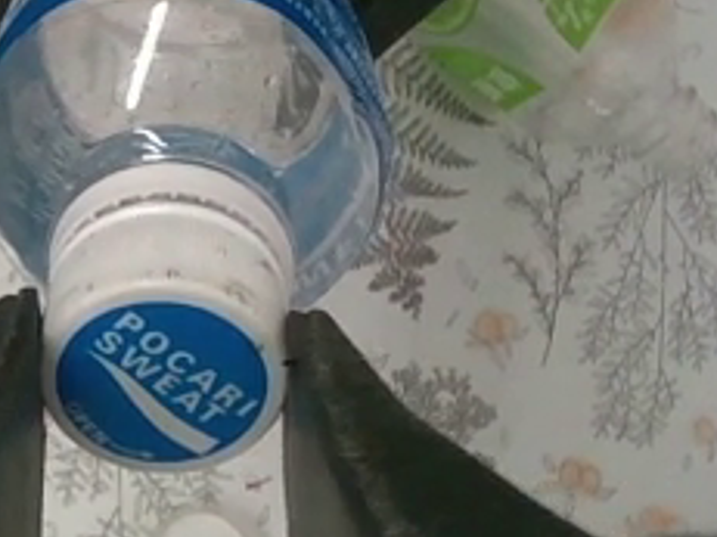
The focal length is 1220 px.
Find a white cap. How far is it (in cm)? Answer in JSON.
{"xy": [169, 252], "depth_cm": 13.6}
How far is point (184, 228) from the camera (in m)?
0.139
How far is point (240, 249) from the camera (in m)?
0.139
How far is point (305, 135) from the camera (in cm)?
16.6
